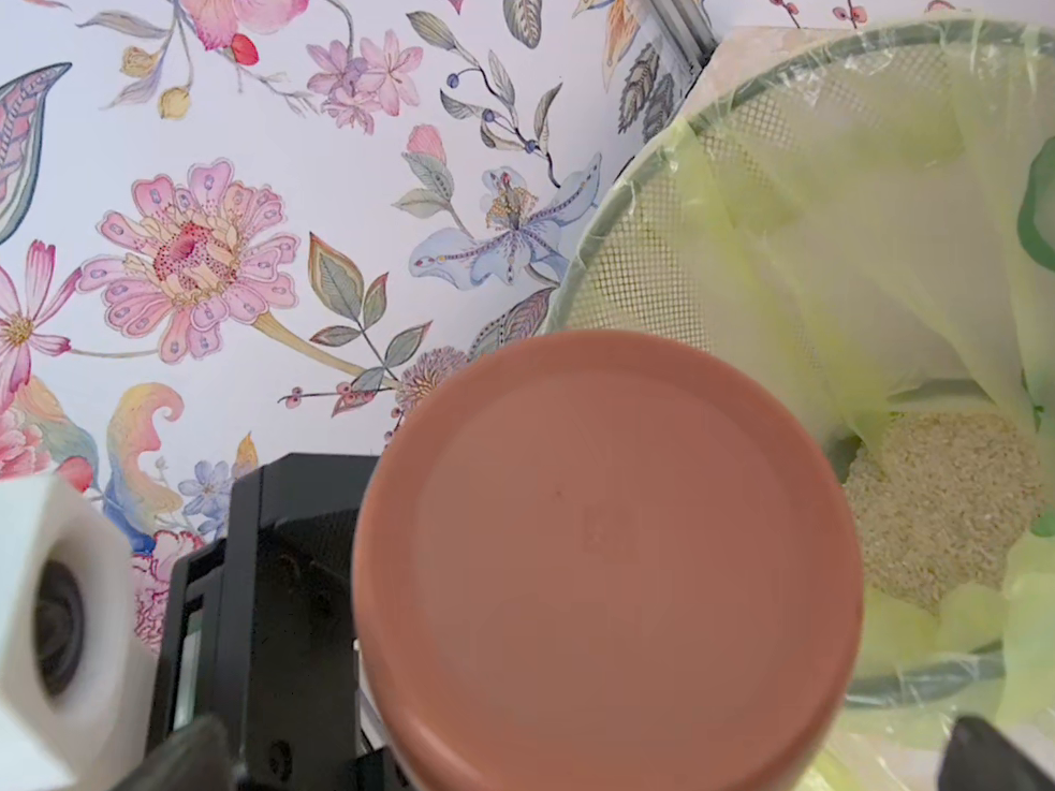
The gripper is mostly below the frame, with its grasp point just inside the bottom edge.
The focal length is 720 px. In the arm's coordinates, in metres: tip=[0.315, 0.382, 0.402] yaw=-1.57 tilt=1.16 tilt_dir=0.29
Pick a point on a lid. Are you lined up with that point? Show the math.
Lid: pixel (610, 569)
Where the gripper would land if it went straight down: (587, 772)
Error right in the image ≈ 0.005 m
Error up in the image ≈ 0.024 m
Image right, in the arm's axes = (cos(yaw), sin(yaw)) = (cos(-1.57), sin(-1.57)) = (0.001, -1.000)
Image up, in the arm's axes = (-sin(yaw), cos(yaw)) = (1.000, 0.001)
Move = error right * image right + error up * image up = 0.005 * (0.001, -1.000) + 0.024 * (1.000, 0.001) = (0.024, -0.005) m
Goal = tip + move = (0.315, 0.382) + (0.024, -0.005) = (0.339, 0.377) m
Length of the move = sqrt(0.024^2 + (-0.005)^2) = 0.025 m
Lined up (within 0.02 m)? 0.025 >= 0.02, so no
